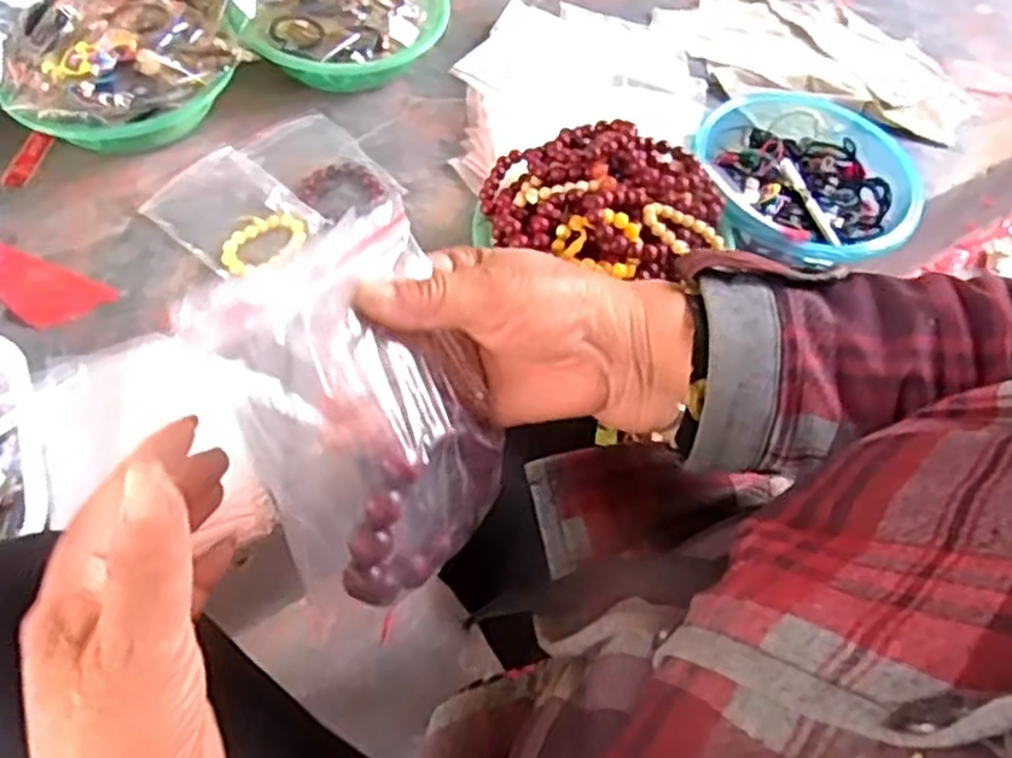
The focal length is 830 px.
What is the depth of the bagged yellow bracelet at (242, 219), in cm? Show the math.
Edges: (179, 174), (283, 259)
Actual span ≈ 13.3 cm
Span in pixels = √((283 - 179)² + (259 - 174)²) = 134 px
Distance from the camera = focal length · actual span / span in pixels = 830 · 13.3 / 134 = 82.4 cm
